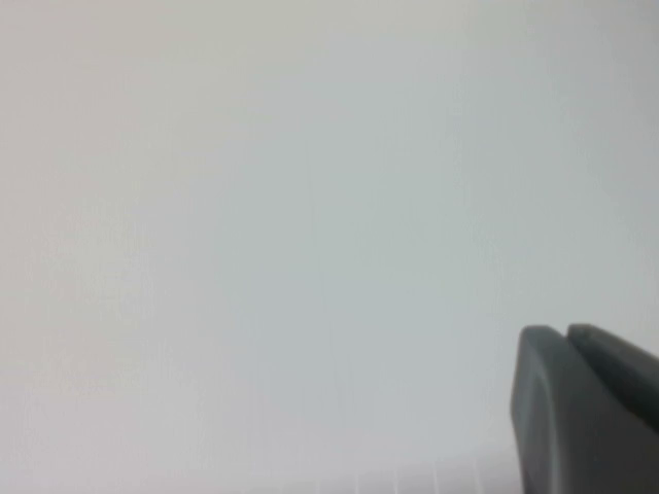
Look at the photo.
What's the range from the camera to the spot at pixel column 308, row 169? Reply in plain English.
It's roughly 77.2 centimeters from the lens.

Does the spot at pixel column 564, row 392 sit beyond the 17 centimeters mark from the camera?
no

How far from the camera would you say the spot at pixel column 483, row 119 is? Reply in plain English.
The spot at pixel column 483, row 119 sits about 75.0 centimeters away.

